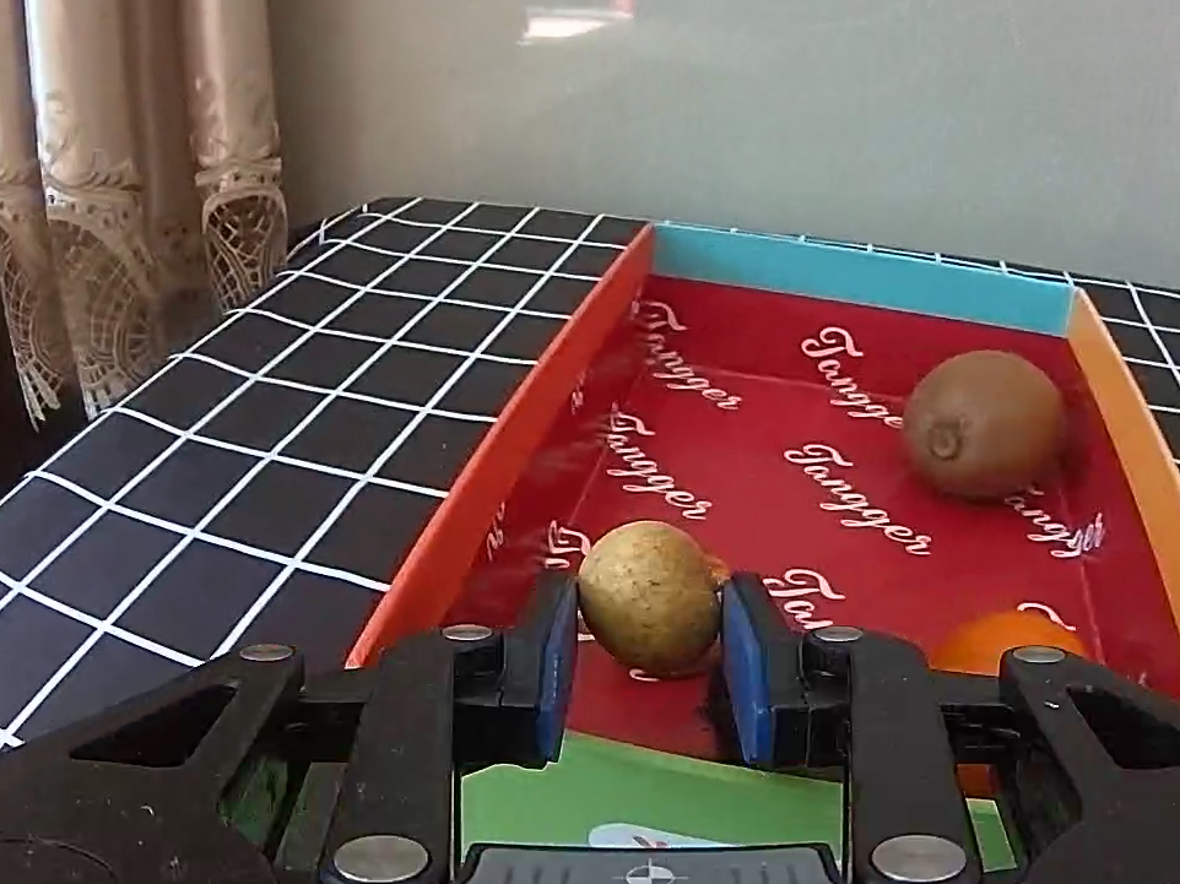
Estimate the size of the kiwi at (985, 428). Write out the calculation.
Physical size ~ 4.7 cm
Edges: (965, 353), (1005, 499)
Size in the image = sqrt((1005 - 965)**2 + (499 - 353)**2) = 151 px
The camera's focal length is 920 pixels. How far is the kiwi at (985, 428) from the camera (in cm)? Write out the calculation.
Distance = focal length * physical size / size in the image = 920 * 4.7 / 151 = 28.6 cm
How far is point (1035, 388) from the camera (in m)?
0.27
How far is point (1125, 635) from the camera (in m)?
0.21
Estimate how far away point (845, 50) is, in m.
0.50
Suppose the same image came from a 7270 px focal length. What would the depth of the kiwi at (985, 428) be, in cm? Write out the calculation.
Distance = focal length * physical size / size in the image = 7270 * 4.7 / 151 = 226.3 cm
